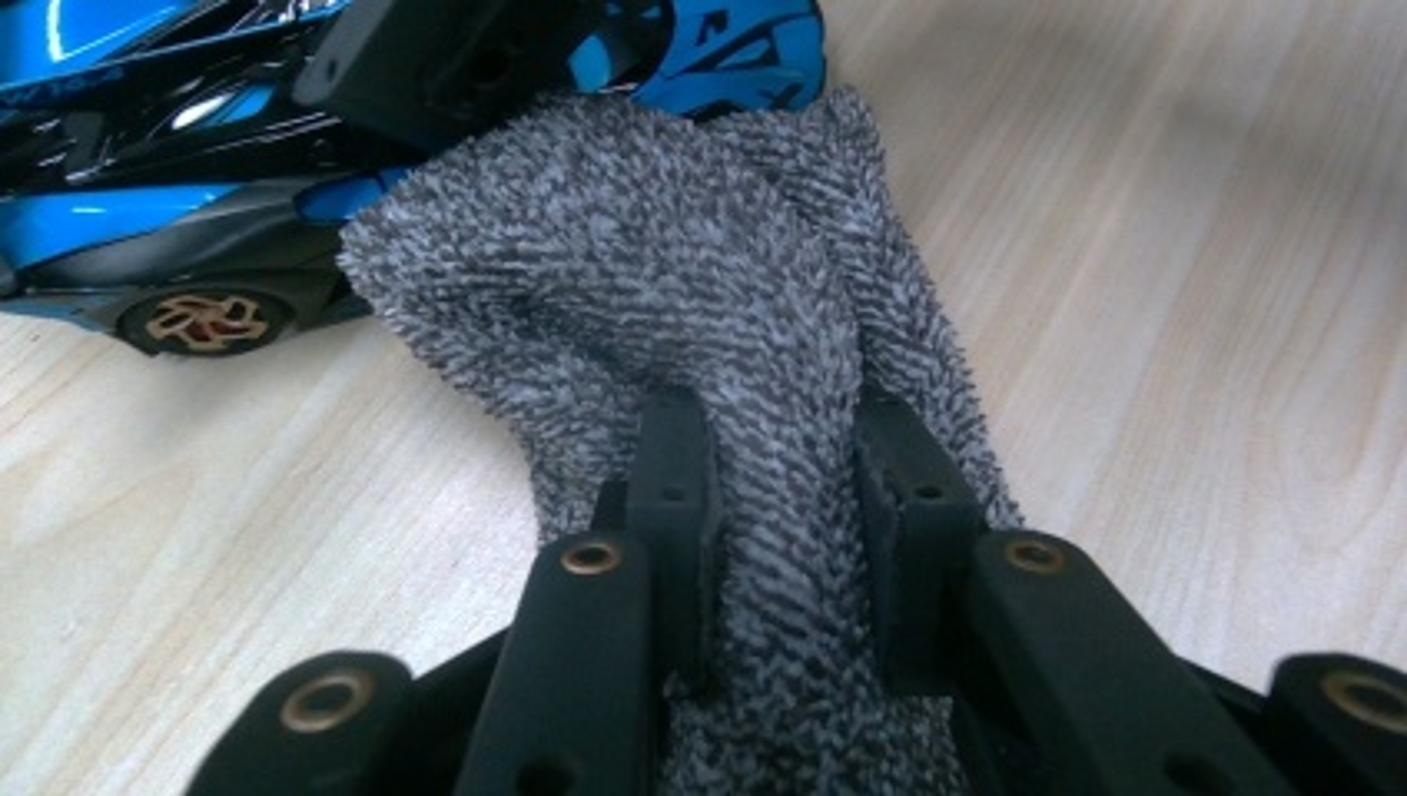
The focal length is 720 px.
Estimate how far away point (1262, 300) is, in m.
0.140
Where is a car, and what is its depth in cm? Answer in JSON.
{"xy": [217, 124], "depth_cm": 11.1}
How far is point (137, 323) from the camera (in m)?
0.111
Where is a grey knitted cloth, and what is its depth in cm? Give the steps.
Position in the image: (628, 250)
Endpoints: (551, 100), (951, 750)
Span in pixels = √((951 − 551)² + (750 − 100)²) = 763 px
Real span ≈ 8.9 cm
Depth = focal length × real span ÷ span in pixels = 720 × 8.9 ÷ 763 = 8.4 cm
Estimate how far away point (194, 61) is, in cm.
11.4
